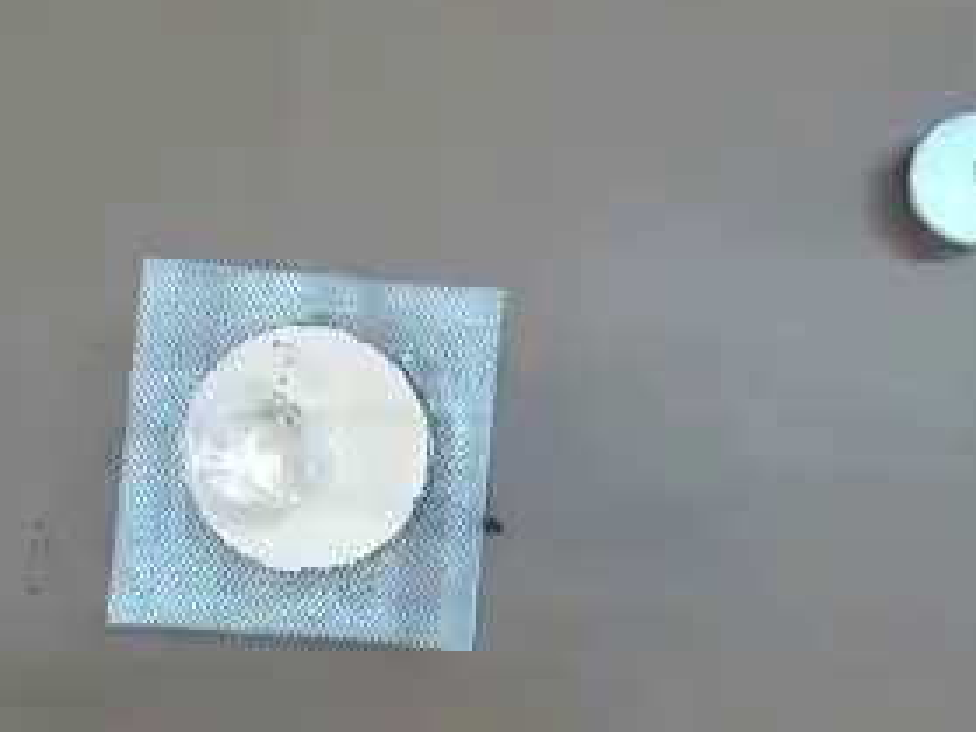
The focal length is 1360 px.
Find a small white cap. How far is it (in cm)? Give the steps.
Location: (967, 162)
Opposite edges: (972, 113), (972, 246)
Apparent span = 246 - 113 = 133 px
Actual span ≈ 5.4 cm
Distance = focal length · actual span / apparent span = 1360 · 5.4 / 133 = 55.2 cm
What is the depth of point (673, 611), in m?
0.598
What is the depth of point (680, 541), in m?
0.597
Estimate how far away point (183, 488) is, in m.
0.465
